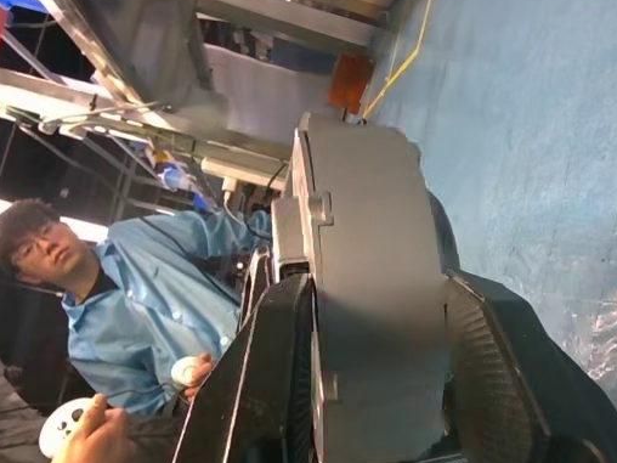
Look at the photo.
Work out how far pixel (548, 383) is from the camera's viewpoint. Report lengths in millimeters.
63 mm
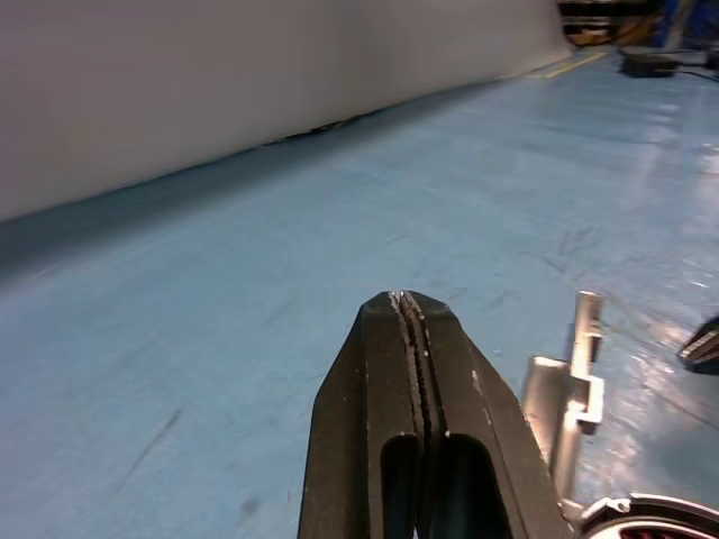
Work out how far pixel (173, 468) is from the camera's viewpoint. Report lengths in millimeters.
195 mm
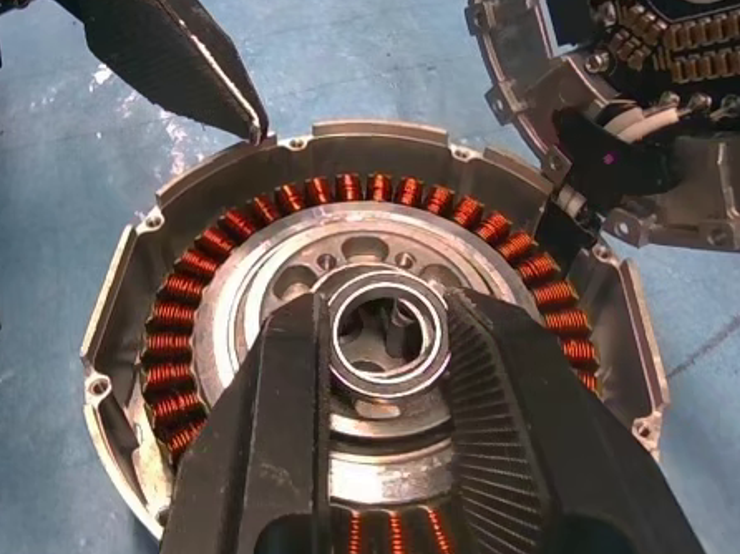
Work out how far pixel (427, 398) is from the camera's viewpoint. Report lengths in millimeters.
100 mm
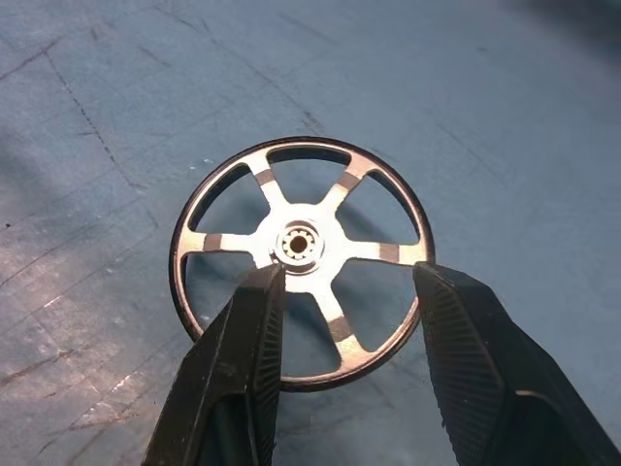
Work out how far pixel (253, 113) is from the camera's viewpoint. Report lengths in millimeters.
195 mm
